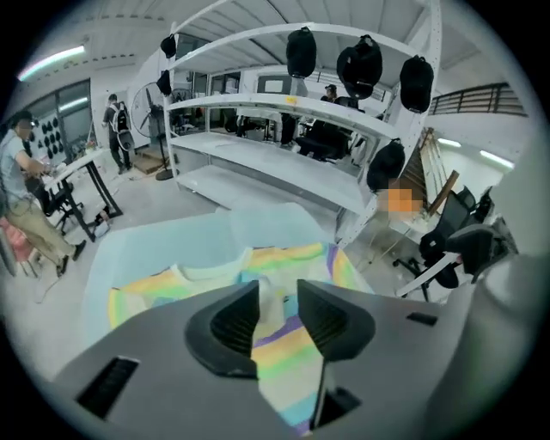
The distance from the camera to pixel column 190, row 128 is 353.6 centimetres.
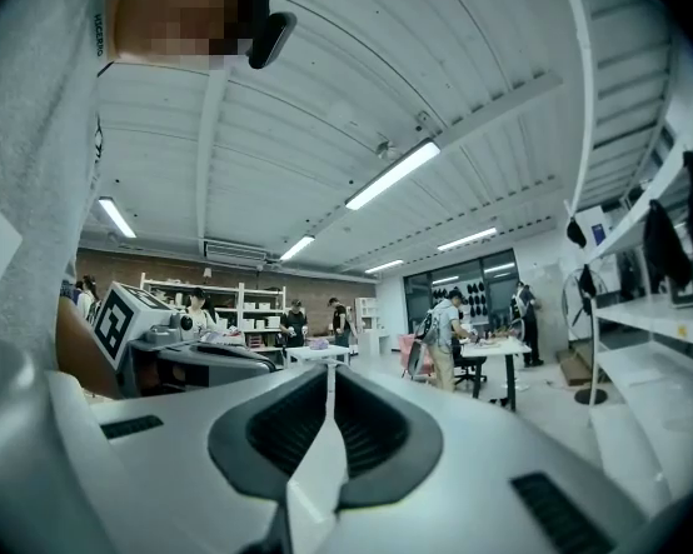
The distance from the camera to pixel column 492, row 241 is 410.4 centimetres.
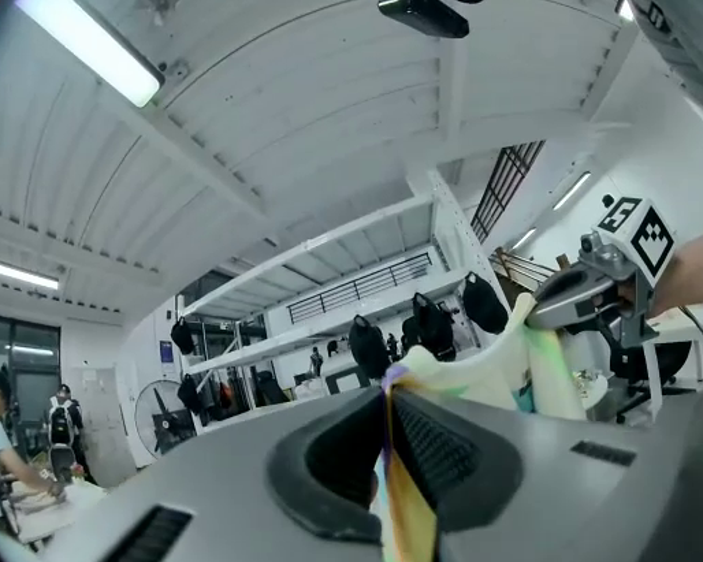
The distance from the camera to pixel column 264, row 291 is 148.0 centimetres.
